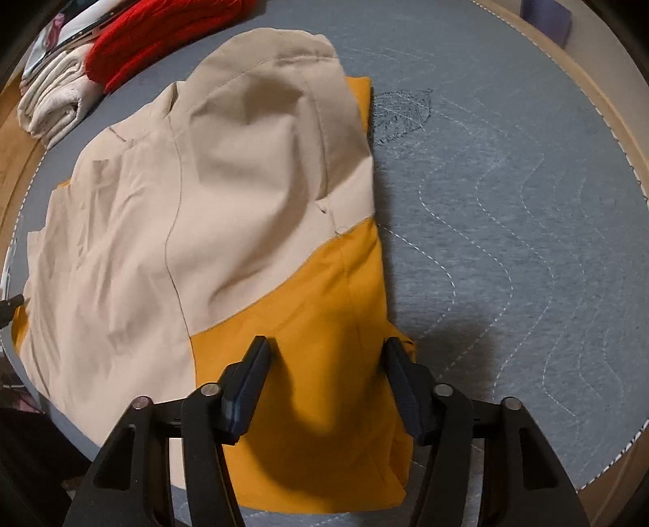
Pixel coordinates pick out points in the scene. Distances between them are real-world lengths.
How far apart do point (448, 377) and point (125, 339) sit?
272mm

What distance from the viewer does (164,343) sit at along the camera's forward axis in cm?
15.8

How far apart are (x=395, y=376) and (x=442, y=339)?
0.091 meters

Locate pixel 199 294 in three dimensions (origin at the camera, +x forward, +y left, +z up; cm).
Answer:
(15.3, 8.5, -1.4)

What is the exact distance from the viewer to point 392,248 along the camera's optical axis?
7.33 inches

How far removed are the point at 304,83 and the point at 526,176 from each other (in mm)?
235

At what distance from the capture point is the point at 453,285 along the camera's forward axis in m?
0.173

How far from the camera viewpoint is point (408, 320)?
0.171 metres

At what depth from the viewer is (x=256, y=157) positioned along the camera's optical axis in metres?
0.137

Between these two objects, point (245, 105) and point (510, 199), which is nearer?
point (245, 105)

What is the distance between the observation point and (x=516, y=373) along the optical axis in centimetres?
15.0

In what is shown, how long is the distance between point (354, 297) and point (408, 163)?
5.77 inches

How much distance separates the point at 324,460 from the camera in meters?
0.100

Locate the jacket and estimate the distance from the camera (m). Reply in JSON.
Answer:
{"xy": [243, 202], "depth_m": 0.141}

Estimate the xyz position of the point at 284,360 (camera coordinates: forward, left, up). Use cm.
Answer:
(11.9, 2.1, -4.3)

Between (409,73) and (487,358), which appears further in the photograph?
(409,73)

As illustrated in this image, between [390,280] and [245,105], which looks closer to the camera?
[245,105]

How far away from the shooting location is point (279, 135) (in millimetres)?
135
